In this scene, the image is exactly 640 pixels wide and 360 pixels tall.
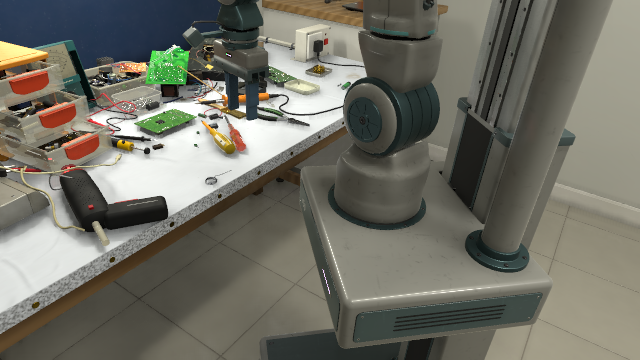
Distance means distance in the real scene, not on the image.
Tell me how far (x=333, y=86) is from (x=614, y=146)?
5.043 ft

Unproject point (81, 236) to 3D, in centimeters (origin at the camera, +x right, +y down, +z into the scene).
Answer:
(-38.3, 9.1, 70.6)

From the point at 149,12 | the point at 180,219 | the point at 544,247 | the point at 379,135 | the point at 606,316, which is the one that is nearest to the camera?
the point at 379,135

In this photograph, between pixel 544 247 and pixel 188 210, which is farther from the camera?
pixel 544 247

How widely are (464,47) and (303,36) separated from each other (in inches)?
44.08

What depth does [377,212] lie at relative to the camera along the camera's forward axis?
669 mm

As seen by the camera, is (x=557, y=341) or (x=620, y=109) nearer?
(x=557, y=341)

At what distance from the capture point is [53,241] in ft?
2.273

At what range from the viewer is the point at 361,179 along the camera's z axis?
0.652 meters

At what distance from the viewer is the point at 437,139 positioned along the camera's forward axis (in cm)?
259.5

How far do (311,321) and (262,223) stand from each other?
601 mm

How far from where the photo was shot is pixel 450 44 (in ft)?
7.654

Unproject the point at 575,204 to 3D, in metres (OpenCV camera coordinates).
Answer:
(1.332, 0.128, 2.292)

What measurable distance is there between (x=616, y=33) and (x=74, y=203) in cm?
218.5

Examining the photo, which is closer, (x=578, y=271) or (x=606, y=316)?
(x=606, y=316)

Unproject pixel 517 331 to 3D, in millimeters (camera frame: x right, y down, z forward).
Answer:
(704, 540, 1568)

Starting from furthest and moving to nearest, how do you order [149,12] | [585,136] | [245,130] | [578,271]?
[585,136] → [578,271] → [149,12] → [245,130]

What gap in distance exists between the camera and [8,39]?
1126 mm

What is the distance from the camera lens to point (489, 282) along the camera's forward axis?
0.588 meters

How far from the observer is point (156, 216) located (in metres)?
0.739

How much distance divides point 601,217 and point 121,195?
7.550 feet

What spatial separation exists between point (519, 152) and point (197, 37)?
0.521 m

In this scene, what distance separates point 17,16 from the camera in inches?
44.30
